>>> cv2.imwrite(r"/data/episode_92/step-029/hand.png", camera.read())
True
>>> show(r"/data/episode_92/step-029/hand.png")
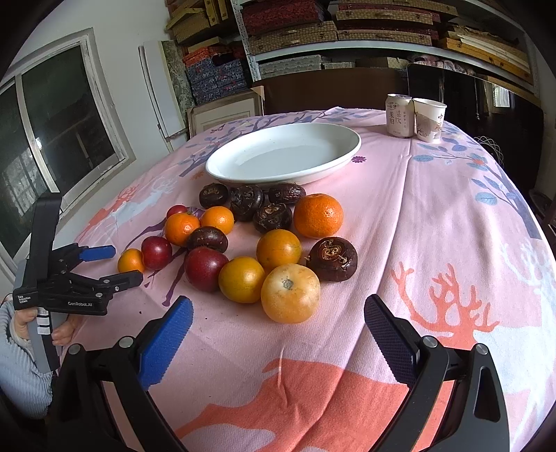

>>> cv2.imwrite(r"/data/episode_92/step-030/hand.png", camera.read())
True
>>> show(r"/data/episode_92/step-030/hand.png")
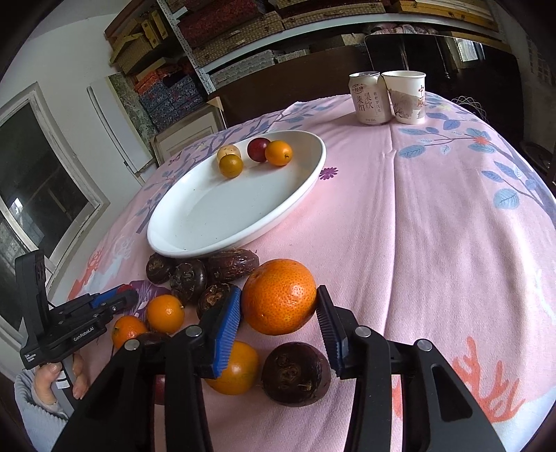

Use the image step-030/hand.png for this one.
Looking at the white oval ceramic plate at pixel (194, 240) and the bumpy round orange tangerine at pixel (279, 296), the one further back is the white oval ceramic plate.
